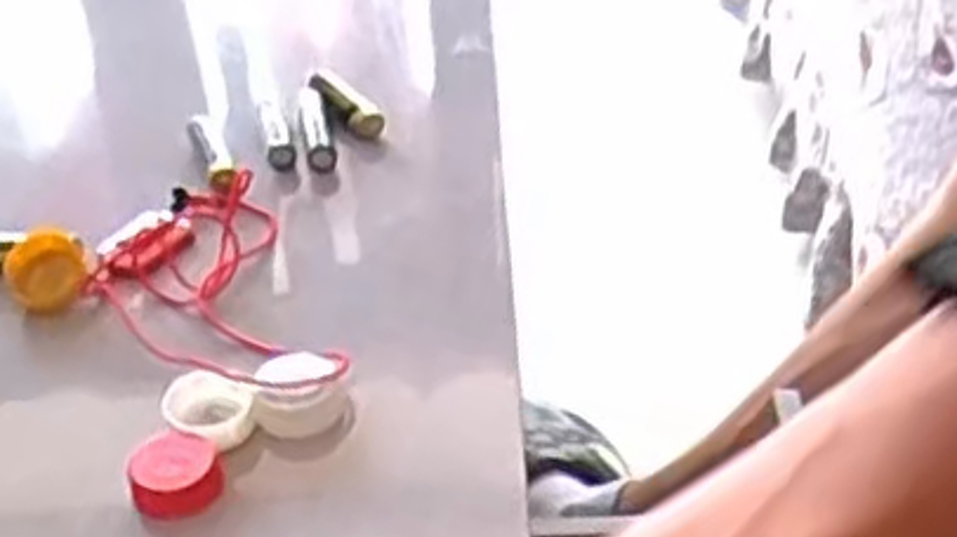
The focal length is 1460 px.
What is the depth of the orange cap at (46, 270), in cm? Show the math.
Edges: (2, 270), (90, 270)
True span ≈ 3.4 cm
Span in pixels = 90 - 2 = 88 px
Depth = focal length * true span / span in pixels = 1460 * 3.4 / 88 = 56.4 cm
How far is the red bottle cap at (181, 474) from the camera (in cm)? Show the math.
Edges: (125, 474), (224, 474)
True span ≈ 3.3 cm
Span in pixels = 224 - 125 = 99 px
Depth = focal length * true span / span in pixels = 1460 * 3.3 / 99 = 48.7 cm
